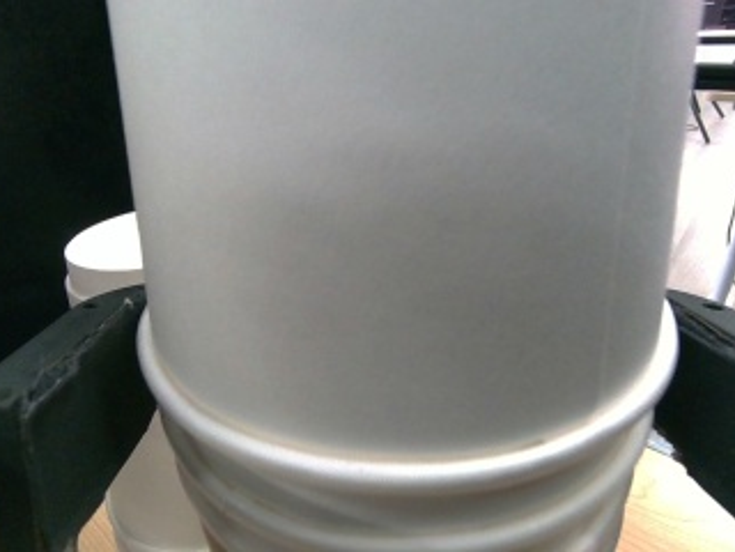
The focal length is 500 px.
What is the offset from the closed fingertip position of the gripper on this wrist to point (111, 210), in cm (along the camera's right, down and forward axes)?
(-60.0, -15.9, 102.0)

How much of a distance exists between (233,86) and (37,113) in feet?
3.85

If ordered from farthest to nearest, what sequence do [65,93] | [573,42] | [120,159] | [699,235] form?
[699,235], [120,159], [65,93], [573,42]

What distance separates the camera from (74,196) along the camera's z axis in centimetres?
106.8

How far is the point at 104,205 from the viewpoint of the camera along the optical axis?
111.9 centimetres

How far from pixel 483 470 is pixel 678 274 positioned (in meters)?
2.08

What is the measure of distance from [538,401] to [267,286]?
0.03 metres

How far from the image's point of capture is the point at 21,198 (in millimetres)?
997

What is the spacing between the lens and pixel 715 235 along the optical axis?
6.691 feet

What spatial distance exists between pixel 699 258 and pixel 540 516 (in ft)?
7.24

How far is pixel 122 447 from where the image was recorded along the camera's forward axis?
0.08 meters

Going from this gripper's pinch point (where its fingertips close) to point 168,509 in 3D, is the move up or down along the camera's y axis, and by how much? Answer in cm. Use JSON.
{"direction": "down", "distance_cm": 7.8}

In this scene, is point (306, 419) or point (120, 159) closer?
point (306, 419)

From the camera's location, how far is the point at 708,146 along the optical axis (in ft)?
9.68

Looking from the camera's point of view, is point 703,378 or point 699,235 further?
point 699,235

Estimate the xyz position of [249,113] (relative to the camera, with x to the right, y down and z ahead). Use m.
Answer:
(-0.011, -0.015, 0.046)

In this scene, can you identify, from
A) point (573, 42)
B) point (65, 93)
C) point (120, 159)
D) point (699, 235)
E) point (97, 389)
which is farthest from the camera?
point (699, 235)

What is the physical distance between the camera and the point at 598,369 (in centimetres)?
5.8

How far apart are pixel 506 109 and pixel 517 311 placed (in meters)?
0.02

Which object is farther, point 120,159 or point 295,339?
point 120,159

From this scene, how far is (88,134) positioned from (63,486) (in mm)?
1186

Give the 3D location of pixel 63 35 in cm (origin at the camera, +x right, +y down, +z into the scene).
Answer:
(-60.6, -47.8, 95.9)

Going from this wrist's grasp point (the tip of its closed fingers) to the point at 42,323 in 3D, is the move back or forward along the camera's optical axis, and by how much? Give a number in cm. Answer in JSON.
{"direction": "forward", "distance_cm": 97.5}

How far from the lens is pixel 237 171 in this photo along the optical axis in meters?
0.05

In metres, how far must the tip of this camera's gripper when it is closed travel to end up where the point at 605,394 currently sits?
0.06

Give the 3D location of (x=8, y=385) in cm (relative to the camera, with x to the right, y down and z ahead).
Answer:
(-4.5, 1.4, 6.0)

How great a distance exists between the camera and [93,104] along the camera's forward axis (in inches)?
40.84
